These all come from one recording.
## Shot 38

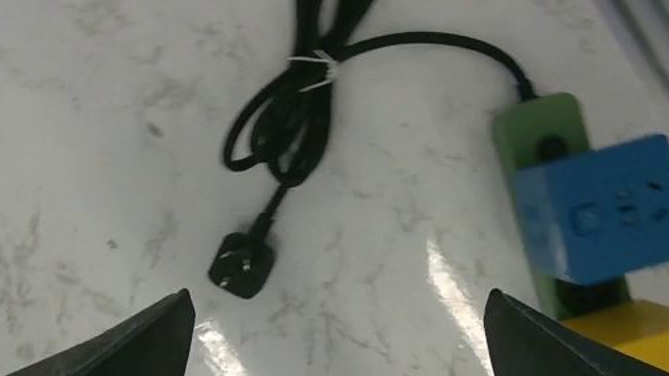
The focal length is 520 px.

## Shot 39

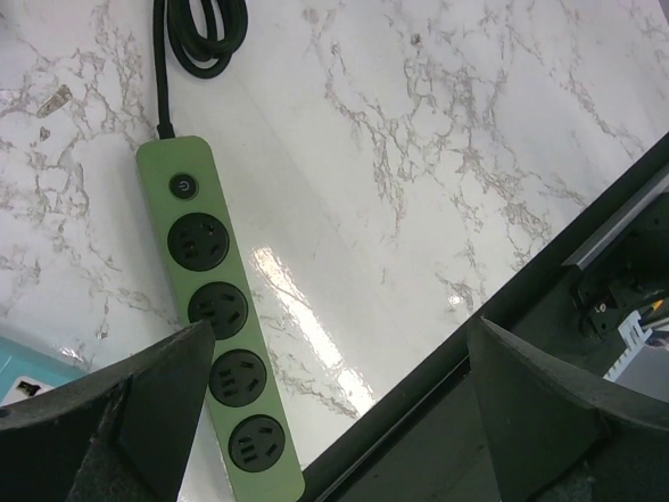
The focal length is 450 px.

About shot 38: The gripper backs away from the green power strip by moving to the left.
